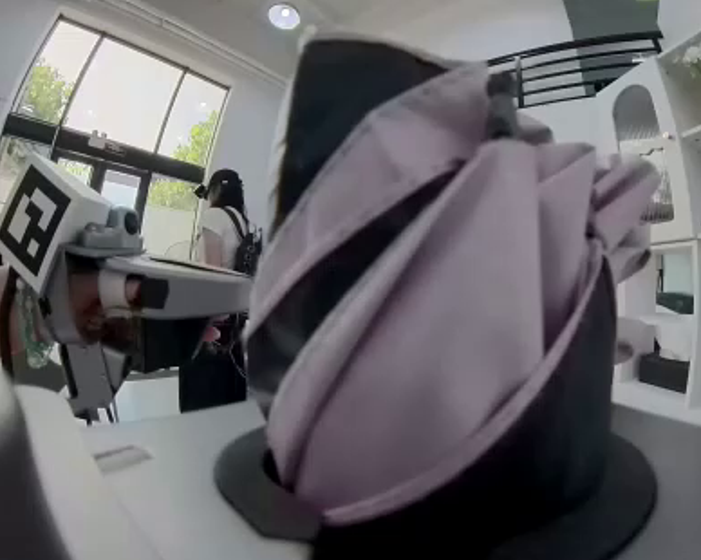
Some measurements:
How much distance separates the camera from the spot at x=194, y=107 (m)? 3.58 m
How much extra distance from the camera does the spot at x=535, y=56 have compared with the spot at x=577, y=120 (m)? 0.35 m
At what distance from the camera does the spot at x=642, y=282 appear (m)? 0.62 m
